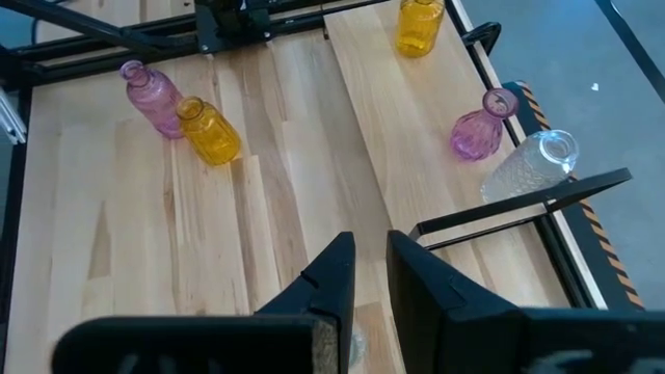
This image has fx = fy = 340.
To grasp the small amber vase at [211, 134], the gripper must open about 5.7 centimeters.
